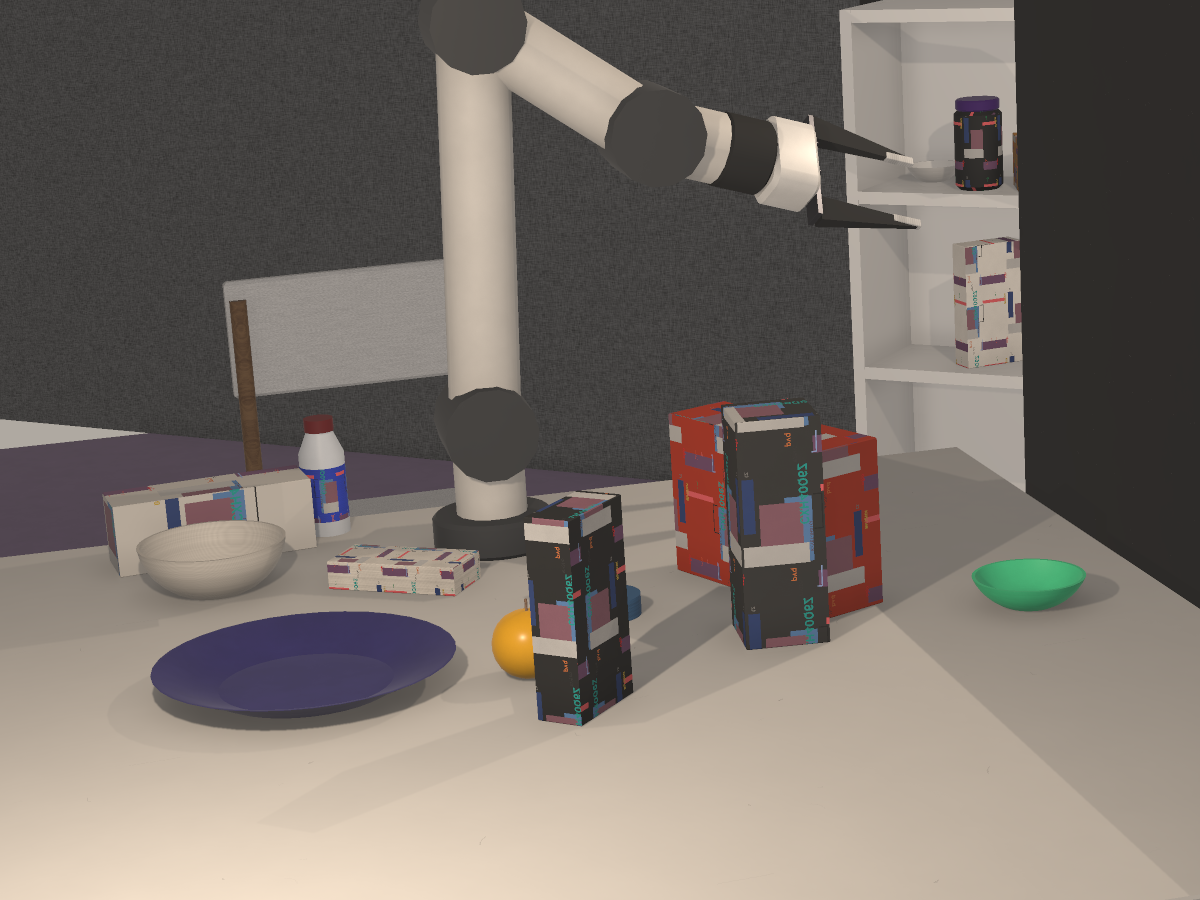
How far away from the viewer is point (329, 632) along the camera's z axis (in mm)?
2262

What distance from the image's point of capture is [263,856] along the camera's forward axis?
5.963ft

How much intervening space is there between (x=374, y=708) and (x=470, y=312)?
49.7 cm

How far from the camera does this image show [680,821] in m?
1.831

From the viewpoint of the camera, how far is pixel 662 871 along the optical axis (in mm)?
1748

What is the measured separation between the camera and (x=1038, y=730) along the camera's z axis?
1.960 m

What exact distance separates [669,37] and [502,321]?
3.436 metres

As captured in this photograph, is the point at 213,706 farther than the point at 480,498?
No

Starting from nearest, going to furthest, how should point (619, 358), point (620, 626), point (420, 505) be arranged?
1. point (620, 626)
2. point (420, 505)
3. point (619, 358)

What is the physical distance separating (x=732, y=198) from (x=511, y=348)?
338.7 centimetres

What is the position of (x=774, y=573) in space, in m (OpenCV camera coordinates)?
(0.147, 0.104, 2.173)

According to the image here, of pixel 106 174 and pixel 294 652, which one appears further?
pixel 106 174

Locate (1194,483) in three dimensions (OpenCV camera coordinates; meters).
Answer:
(0.554, 0.031, 2.401)

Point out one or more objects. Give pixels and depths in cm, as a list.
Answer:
- box [209, 503]: 253.4 cm
- plate [303, 663]: 221.5 cm

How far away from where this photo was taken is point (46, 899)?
69.61 inches

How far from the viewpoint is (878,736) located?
6.462 feet

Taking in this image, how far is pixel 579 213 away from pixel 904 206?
2.379 metres

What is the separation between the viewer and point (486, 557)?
8.174ft
